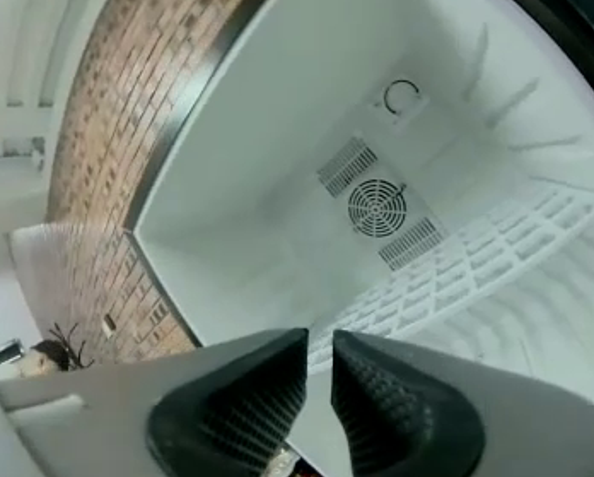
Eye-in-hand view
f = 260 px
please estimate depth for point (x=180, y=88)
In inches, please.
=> around 25.4 inches
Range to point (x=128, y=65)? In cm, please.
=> around 73.5 centimetres
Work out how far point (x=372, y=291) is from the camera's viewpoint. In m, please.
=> around 0.378 metres
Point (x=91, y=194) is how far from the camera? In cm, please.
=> around 106.0 centimetres
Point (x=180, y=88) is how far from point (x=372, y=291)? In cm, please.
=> around 73.2 centimetres
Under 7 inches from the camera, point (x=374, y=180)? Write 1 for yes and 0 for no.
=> 0
